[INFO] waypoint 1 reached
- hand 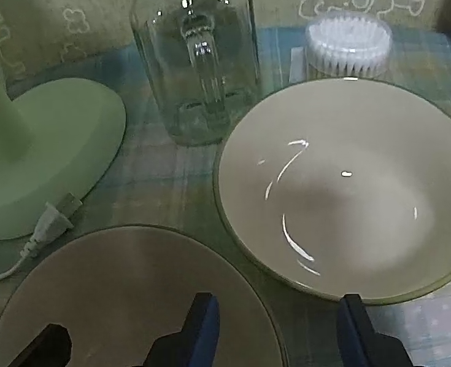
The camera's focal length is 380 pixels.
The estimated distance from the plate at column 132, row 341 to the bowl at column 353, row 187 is 5.4 inches.
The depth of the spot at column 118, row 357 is 6.4 inches.
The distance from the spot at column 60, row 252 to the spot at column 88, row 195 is 4.6 inches.
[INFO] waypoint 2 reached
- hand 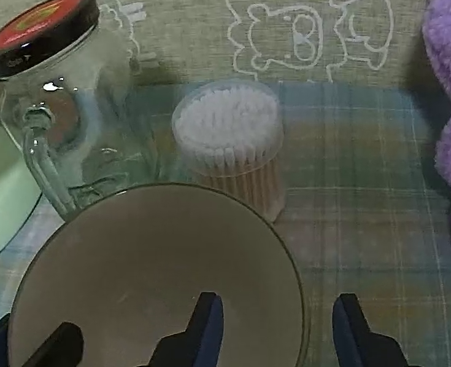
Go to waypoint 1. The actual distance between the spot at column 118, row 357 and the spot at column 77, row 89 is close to 9.5 inches.
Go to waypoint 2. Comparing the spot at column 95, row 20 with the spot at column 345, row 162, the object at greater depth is the spot at column 345, row 162.
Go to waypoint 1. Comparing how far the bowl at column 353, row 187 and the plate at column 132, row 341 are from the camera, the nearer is the plate.
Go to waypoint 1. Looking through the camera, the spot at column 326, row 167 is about 7.8 inches away.
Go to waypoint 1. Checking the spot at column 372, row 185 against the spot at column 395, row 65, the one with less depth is the spot at column 372, row 185.
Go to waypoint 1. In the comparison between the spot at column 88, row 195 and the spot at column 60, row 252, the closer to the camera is the spot at column 60, row 252.
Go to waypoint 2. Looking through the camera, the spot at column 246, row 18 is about 10.5 inches away.
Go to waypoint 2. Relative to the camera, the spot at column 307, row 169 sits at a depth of 9.9 inches.
